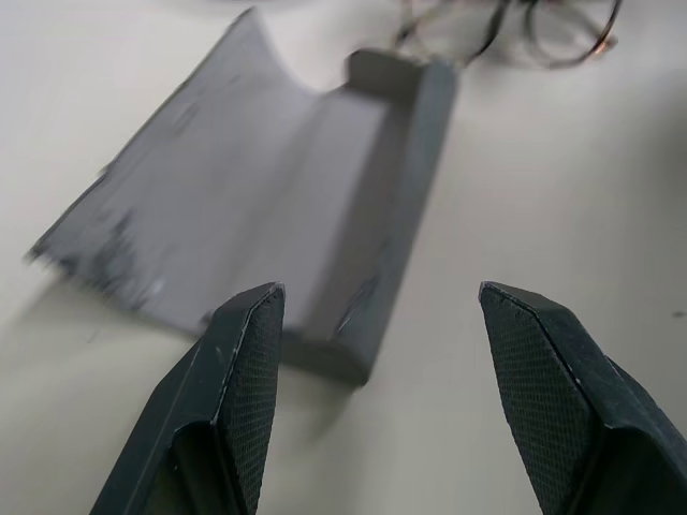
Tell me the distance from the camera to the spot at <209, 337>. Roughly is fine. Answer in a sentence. That's 7 centimeters.
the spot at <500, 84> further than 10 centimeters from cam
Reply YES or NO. YES
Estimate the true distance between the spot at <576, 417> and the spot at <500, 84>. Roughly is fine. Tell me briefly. Roughly 21 centimeters in a straight line.
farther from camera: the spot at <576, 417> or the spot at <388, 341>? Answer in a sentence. That would be the spot at <388, 341>.
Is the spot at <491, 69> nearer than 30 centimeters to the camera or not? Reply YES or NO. YES
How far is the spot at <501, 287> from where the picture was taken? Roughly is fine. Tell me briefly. 10 centimeters from the camera.
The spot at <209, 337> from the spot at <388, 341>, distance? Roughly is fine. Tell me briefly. Just about 8 centimeters.
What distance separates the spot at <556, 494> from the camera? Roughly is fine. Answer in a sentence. It's about 7 centimeters away.
